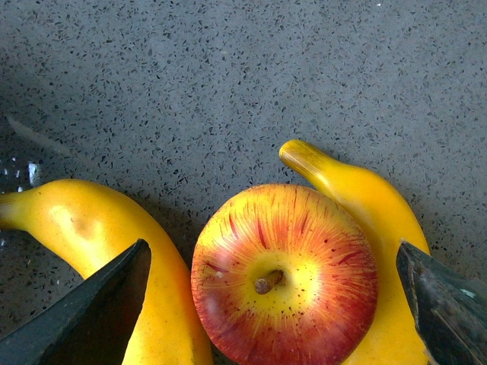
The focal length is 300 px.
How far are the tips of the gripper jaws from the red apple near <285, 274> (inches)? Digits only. 0.6
